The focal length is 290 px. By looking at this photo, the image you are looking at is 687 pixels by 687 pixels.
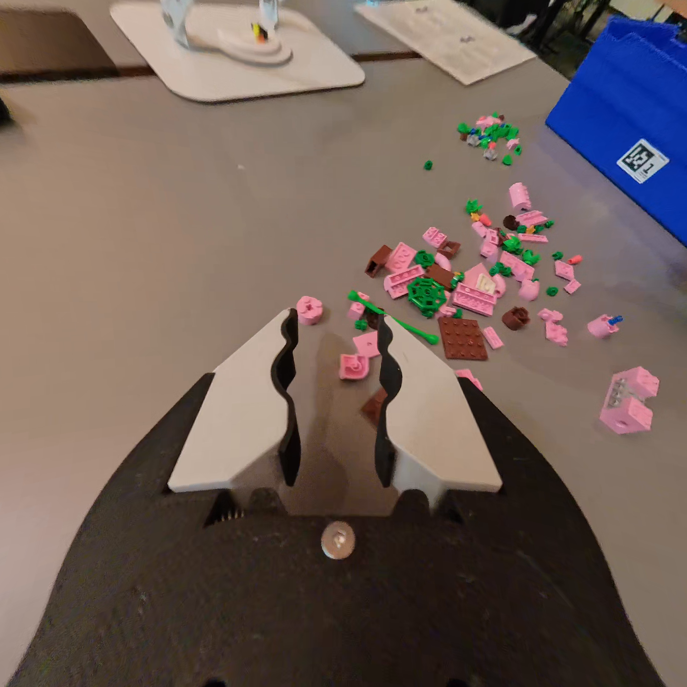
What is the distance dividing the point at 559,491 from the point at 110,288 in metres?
0.218

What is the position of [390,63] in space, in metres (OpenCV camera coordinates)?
(0.063, -0.373, 0.383)

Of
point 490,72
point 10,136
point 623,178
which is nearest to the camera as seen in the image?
point 10,136

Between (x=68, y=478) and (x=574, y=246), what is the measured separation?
425mm

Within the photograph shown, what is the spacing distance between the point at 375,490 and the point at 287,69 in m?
0.408

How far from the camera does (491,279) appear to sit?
0.235 metres

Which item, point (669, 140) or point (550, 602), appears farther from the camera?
point (669, 140)

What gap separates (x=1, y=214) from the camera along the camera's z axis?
17.0 centimetres

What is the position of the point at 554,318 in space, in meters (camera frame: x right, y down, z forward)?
(0.169, -0.020, 0.232)

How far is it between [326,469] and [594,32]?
5778mm

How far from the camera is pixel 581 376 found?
22.2cm

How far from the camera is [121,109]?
0.230 meters

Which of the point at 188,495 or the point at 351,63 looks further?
the point at 351,63

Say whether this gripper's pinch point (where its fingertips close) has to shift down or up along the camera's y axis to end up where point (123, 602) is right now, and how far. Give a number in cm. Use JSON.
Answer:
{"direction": "down", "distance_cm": 5.3}

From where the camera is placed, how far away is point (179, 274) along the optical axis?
0.592ft

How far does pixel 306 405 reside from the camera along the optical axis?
0.538ft

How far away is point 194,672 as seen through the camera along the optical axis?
0.037 m

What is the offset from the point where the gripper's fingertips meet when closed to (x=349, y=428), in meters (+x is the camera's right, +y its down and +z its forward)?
(0.003, 0.063, 0.012)

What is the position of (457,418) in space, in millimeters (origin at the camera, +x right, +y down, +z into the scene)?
(31, 20, 78)

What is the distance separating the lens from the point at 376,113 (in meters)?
0.319

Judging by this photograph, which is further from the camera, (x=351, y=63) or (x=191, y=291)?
(x=351, y=63)

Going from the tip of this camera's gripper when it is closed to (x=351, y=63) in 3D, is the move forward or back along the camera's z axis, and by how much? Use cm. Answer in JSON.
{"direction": "forward", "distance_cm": 19.6}

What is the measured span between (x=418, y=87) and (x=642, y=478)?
46.8 cm

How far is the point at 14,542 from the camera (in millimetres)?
113

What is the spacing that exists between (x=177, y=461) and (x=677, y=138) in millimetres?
540

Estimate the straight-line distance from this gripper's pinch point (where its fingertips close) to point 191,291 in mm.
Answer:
98

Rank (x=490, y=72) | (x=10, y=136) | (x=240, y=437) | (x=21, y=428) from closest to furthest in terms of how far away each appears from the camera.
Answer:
(x=240, y=437) → (x=21, y=428) → (x=10, y=136) → (x=490, y=72)
